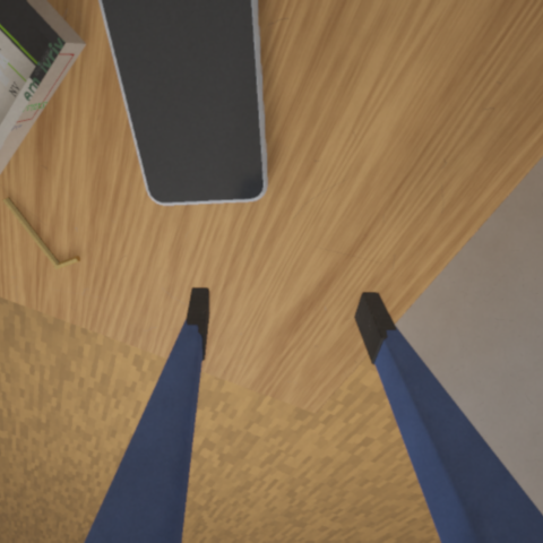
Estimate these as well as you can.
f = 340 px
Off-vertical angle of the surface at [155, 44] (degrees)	90
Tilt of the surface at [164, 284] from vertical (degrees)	90
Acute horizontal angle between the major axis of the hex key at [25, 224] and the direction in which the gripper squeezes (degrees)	64
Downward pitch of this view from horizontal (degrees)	58
